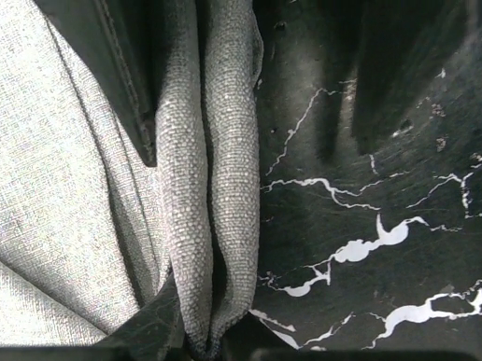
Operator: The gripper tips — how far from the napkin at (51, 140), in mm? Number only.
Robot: 78
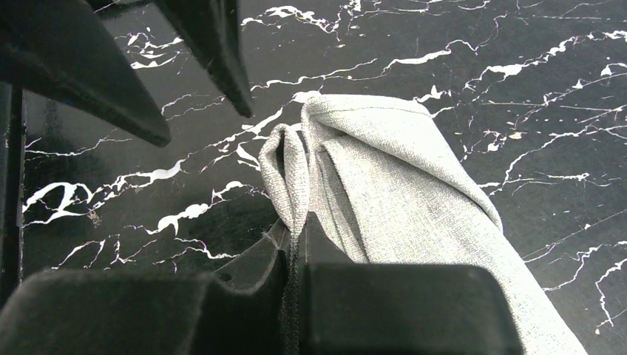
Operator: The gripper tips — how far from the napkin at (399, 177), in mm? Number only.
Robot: 67
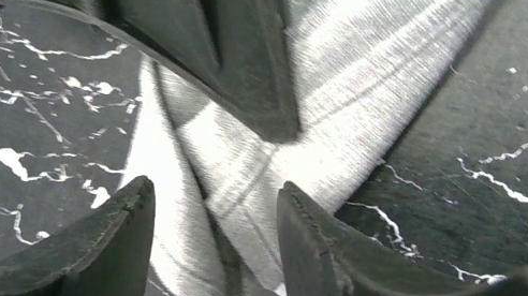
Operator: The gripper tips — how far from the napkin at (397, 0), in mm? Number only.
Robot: 82
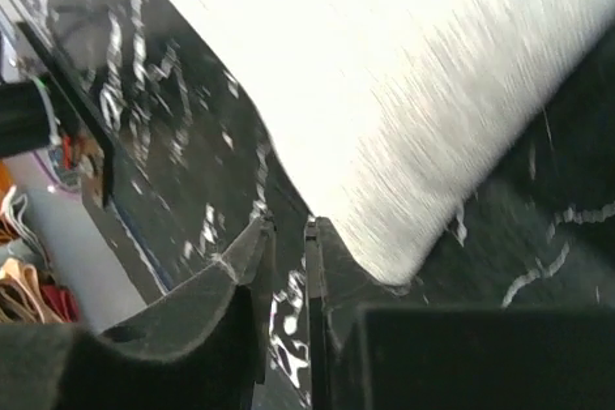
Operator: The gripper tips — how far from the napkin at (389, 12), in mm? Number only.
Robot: 77
